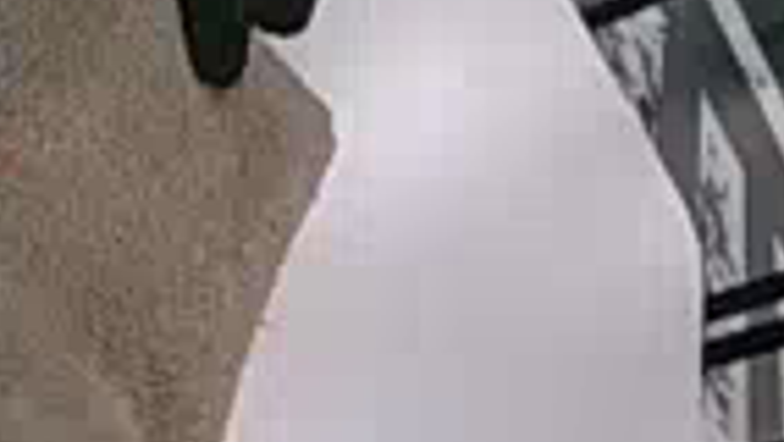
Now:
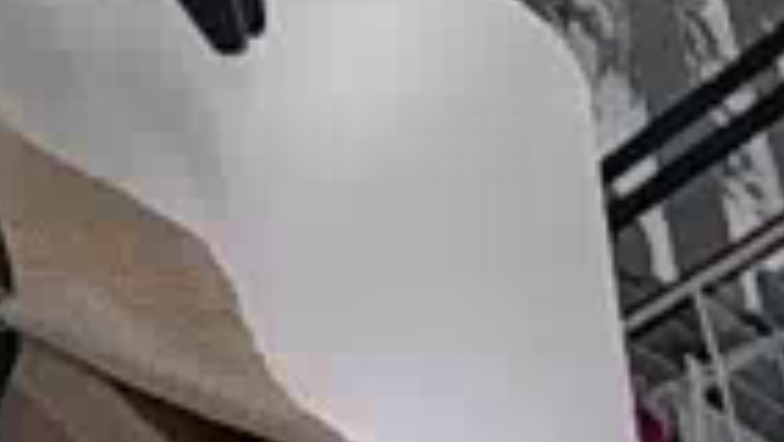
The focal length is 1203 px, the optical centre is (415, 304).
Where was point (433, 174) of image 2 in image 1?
[527, 348]
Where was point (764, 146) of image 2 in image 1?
[743, 374]
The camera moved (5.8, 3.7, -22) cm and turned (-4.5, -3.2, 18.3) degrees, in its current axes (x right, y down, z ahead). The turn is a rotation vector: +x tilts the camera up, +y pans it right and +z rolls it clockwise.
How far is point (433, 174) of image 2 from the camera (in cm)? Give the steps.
Same point in image 1: (527, 348)
Lens distortion: small
Without the rotation = (527, 348) rotated by (4.5, 3.2, -18.3) degrees = (587, 207)
Shift in x = 587 − 433 = 154 px
Pixels from centre = 587 − 415 = 172 px
Depth = (focal length × move right − pixels from centre × move ahead) / shift = (1203 × 5.8 − 172 × (-22)) / 154 = (6977.4 − (-3784)) / 154 = 10761.4 / 154 = 69.9 cm
